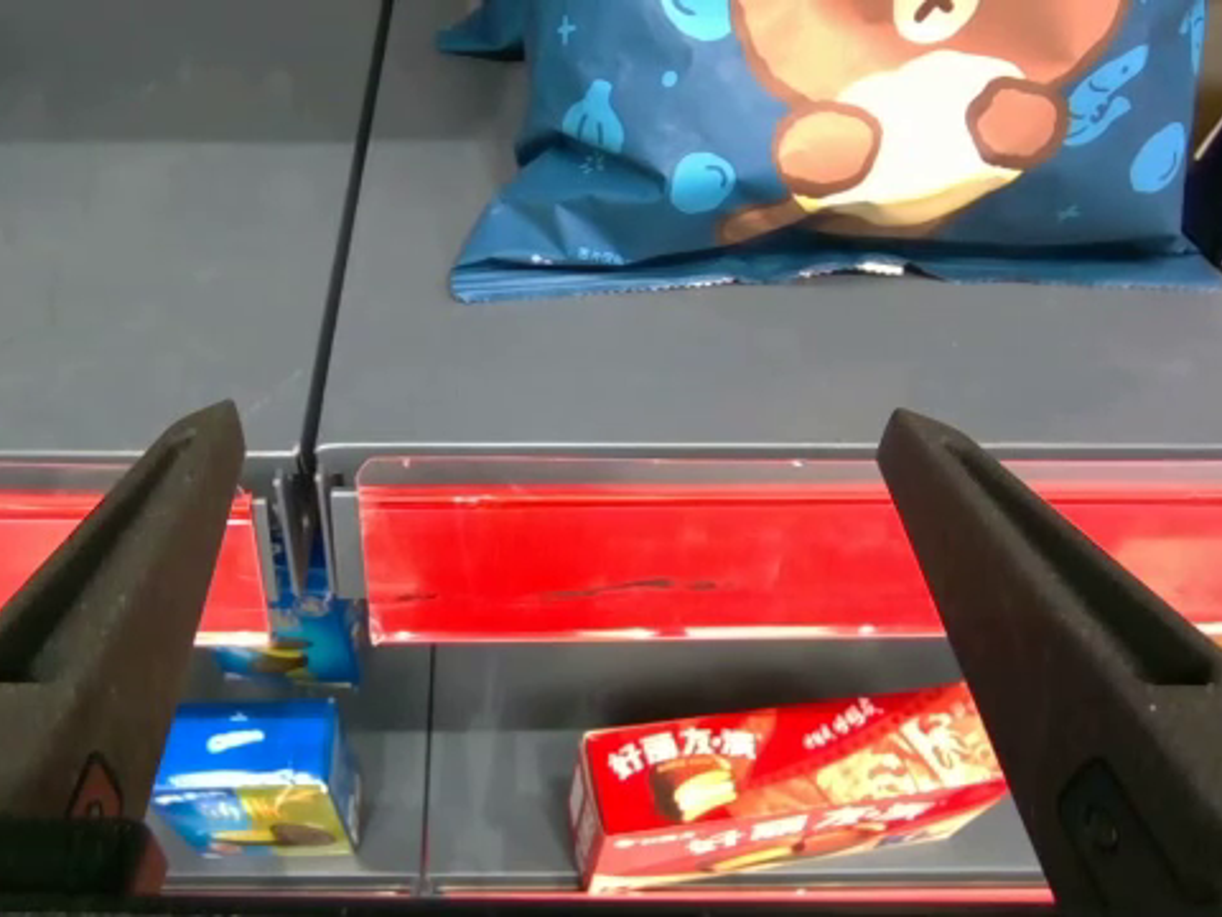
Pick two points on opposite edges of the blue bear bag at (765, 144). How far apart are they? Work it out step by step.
True size ≈ 16.7 cm
Edge pixels: (517, 149), (1189, 137)
Size in the image = sqrt((1189 - 517)^2 + (149 - 137)^2) = 672 px
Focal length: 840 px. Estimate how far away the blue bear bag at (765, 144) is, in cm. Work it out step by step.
Distance from the camera = focal length * true size / size in the image = 840 * 16.7 / 672 = 20.9 cm
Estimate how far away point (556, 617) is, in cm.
20.2
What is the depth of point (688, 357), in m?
0.210
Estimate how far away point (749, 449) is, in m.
0.190
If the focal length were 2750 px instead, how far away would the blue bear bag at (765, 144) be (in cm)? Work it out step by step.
Distance from the camera = focal length * true size / size in the image = 2750 * 16.7 / 672 = 68.3 cm
